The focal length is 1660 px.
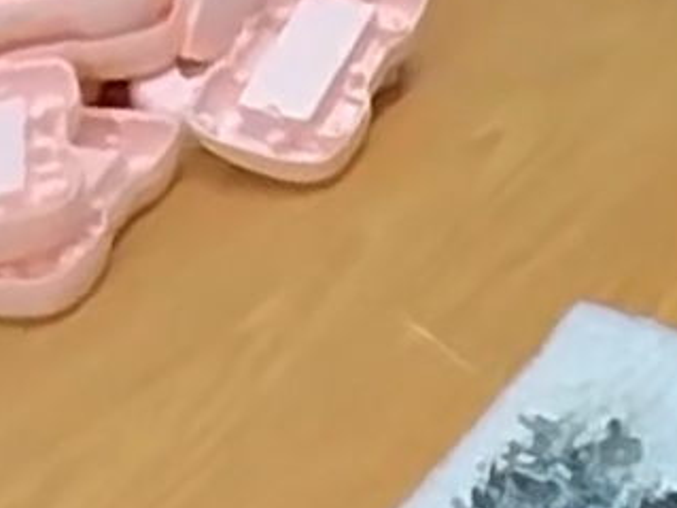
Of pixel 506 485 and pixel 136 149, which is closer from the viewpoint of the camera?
pixel 506 485

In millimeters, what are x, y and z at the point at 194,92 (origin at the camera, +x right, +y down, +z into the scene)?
(-47, -53, 557)

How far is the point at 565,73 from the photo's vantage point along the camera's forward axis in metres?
0.556

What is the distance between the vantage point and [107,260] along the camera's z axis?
0.505m

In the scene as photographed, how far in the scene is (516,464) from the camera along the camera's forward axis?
15.21 inches

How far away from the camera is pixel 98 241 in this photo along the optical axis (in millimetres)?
507

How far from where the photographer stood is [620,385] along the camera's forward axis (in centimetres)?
41.1

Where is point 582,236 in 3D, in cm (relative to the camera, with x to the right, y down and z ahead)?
(7.1, -0.5, 48.1)

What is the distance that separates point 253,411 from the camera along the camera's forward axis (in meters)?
0.449

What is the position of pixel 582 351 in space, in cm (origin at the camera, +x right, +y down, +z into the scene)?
(6.3, 2.5, 42.7)

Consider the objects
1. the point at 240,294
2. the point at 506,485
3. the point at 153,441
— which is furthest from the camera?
the point at 240,294

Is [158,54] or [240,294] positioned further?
[158,54]

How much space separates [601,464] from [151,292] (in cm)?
16.8

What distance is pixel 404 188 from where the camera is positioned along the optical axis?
0.517m

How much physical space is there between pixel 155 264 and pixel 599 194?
135mm

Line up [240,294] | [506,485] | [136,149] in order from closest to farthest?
[506,485] → [240,294] → [136,149]

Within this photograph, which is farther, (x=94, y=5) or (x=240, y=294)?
(x=94, y=5)

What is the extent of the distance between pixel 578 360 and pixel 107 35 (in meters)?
0.216

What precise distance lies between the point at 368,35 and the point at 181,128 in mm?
70

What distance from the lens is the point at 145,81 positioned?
571mm

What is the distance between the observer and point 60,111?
54.6 centimetres

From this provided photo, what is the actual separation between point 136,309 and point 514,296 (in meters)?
0.111
